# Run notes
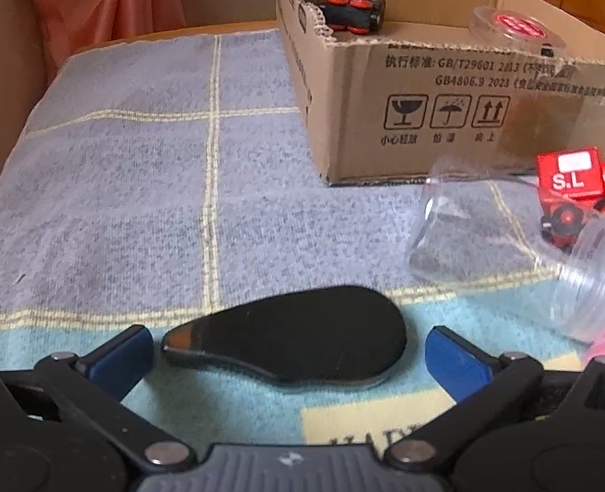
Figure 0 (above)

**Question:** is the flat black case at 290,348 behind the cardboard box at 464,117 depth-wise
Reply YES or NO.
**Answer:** NO.

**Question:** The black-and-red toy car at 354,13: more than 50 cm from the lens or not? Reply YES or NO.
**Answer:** NO.

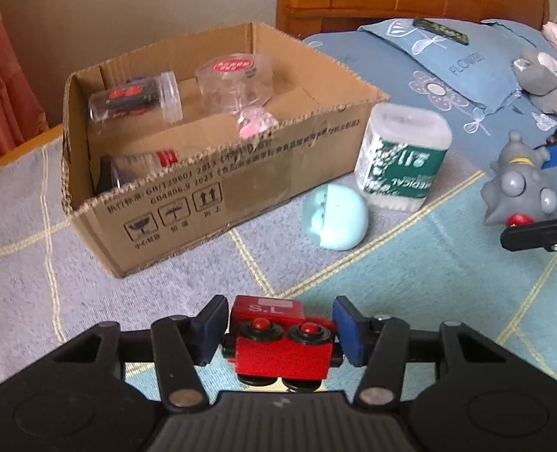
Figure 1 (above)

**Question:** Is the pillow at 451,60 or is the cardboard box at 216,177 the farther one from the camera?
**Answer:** pillow

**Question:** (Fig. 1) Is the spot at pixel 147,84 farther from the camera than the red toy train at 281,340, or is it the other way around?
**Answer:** spot at pixel 147,84

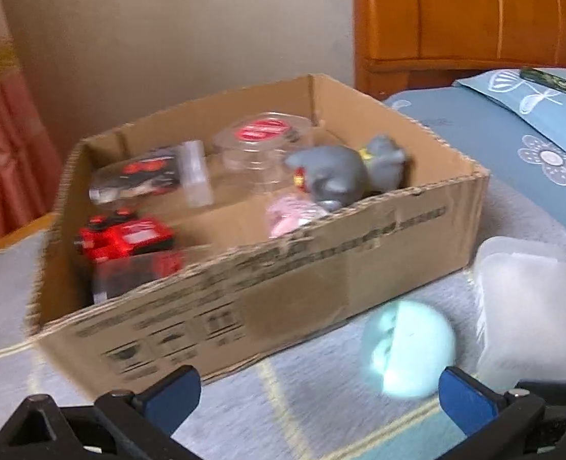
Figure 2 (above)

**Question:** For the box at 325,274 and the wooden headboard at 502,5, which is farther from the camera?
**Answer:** wooden headboard

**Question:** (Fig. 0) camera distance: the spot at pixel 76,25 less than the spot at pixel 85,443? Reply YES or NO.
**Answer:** NO.

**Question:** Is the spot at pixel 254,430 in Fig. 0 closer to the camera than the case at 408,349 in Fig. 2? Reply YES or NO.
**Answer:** YES.

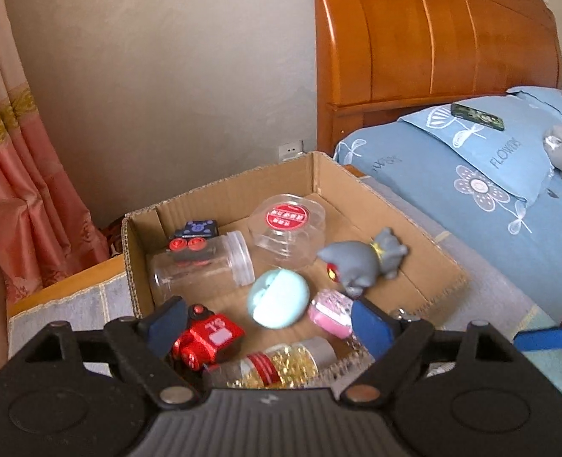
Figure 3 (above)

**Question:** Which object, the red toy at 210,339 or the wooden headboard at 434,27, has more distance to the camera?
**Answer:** wooden headboard

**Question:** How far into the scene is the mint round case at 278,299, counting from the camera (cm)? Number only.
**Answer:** 26.8

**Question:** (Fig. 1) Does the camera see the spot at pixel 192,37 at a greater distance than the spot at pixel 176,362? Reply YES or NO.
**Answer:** YES.

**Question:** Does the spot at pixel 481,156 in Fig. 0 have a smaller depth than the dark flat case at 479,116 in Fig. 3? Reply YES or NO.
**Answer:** YES.

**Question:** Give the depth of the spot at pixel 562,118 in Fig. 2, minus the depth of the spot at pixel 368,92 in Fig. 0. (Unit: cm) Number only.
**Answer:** 38.9

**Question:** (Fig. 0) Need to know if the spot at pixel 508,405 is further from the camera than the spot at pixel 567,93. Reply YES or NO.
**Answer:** NO.

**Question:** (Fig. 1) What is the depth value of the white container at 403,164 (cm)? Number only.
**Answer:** 22.7

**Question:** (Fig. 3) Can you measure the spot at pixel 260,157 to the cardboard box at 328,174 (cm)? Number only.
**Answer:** 63.5

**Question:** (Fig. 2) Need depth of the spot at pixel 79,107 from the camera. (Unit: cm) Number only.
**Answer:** 77.1

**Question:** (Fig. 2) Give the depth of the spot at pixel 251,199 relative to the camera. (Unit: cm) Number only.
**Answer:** 30.4

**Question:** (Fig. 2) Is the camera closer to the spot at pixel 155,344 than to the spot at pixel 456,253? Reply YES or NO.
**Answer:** YES.

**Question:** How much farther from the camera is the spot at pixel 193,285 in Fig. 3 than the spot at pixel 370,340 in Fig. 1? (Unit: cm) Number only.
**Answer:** 17.9

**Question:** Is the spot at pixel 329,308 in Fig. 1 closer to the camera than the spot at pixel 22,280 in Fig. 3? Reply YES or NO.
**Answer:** YES.

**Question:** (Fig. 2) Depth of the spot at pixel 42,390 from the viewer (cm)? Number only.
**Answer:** 19.8

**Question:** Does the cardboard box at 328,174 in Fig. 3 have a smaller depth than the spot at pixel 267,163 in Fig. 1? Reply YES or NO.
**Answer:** NO.

